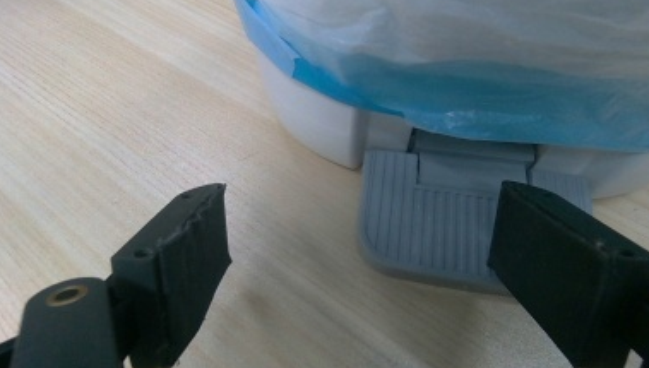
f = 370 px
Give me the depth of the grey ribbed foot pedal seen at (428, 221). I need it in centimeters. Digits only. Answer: 11
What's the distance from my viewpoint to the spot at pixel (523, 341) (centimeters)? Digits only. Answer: 10
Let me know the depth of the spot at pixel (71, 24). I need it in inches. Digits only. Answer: 7
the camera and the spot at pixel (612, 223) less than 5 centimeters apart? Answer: no
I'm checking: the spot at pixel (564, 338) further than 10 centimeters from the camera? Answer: no
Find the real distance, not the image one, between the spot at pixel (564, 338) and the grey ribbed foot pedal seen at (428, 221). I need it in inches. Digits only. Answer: 2
